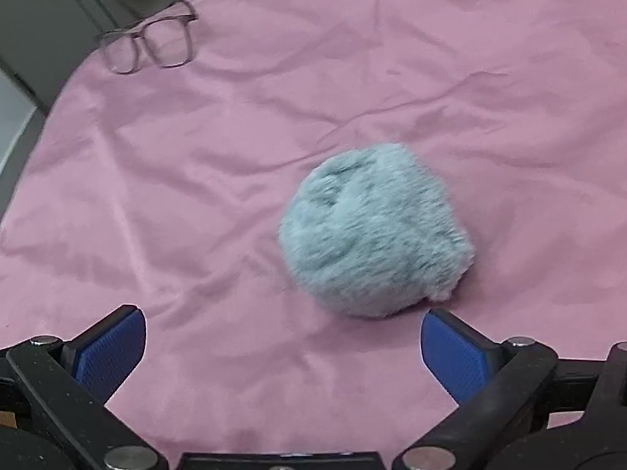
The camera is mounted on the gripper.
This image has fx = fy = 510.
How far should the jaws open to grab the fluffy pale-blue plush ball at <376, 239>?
78 mm
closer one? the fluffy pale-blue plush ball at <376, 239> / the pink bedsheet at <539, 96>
the fluffy pale-blue plush ball
